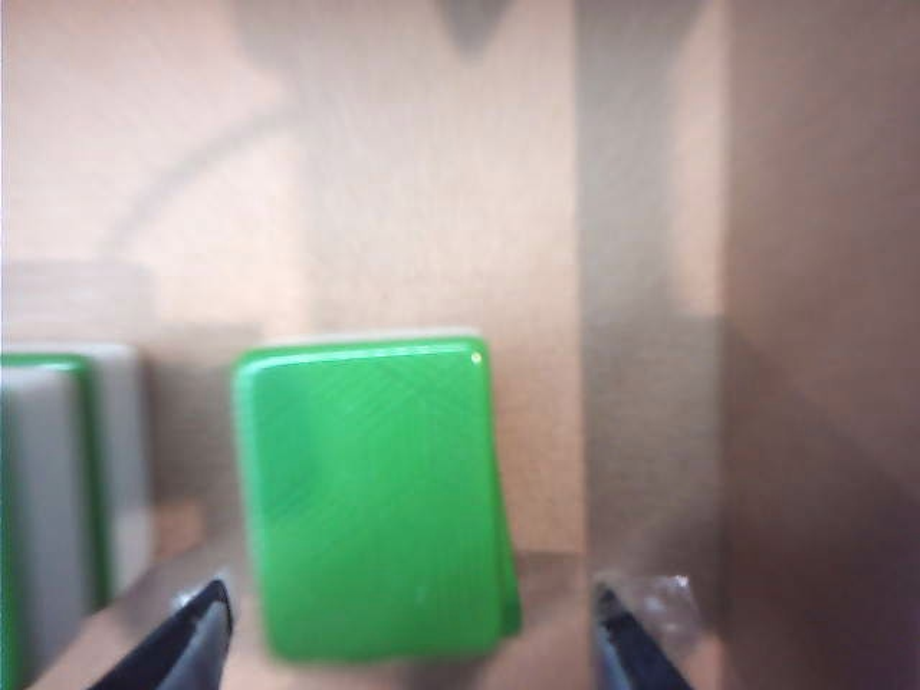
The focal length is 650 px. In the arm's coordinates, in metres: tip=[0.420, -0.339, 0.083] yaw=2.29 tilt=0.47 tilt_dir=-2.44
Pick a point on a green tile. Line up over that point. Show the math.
Green tile: pixel (375, 495)
Spot straight below the gripper: (408, 608)
Gap right in the picture ≈ -0.003 m
Gap up in the picture ≈ 0.021 m
Picture right, in the arm's axes = (cos(yaw), sin(yaw)) = (cos(2.29), sin(2.29)) = (-0.659, 0.752)
Picture up, in the arm's axes = (-sin(yaw), cos(yaw)) = (-0.752, -0.659)
Move = gap right × picture right + gap up × picture up = -0.003 × (-0.659, 0.752) + 0.021 × (-0.752, -0.659) = (-0.014, -0.016) m
Goal = tip + move = (0.420, -0.339) + (-0.014, -0.016) = (0.406, -0.355) m
Length of the move = √((-0.014)² + (-0.016)²) = 0.021 m
Lined up before moving (within 0.02 m)? 0.021 ≥ 0.02, so no
